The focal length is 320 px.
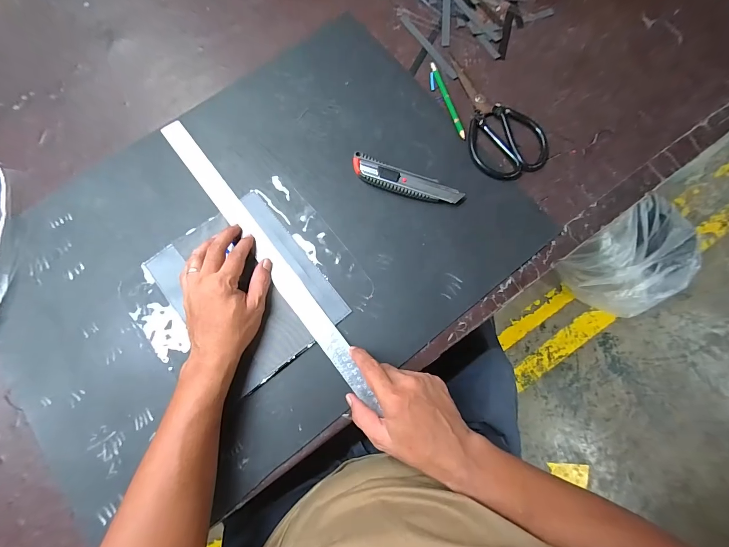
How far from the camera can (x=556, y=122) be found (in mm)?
477

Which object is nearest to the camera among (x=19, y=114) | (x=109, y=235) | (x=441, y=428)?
(x=441, y=428)

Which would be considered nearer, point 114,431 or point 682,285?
point 114,431

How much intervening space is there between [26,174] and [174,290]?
0.287 meters

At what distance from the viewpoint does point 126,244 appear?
0.430 metres

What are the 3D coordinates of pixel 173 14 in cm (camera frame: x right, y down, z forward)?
(-31.0, -42.2, 52.3)

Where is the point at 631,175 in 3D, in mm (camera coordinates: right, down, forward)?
(377, -139, 455)

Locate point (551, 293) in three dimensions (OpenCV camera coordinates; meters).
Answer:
(0.700, 0.073, 1.206)

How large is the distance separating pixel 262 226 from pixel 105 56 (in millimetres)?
382

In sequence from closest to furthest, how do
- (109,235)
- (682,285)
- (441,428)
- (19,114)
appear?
(441,428)
(109,235)
(19,114)
(682,285)

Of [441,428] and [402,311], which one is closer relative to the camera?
[441,428]

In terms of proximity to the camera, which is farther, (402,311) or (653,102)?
(653,102)

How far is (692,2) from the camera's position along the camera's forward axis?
1.716 ft

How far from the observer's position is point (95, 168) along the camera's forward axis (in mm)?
459

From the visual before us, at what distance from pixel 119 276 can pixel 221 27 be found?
1.380 ft

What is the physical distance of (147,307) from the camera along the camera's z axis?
41.6 centimetres

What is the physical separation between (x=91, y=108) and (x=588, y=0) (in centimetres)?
80.7

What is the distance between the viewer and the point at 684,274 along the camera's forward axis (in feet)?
3.306

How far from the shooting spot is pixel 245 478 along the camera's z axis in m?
0.370

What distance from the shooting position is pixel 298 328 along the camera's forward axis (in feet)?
1.312

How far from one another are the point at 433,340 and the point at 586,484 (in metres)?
1.130

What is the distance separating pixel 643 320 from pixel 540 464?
25.85 inches

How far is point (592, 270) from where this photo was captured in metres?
1.058
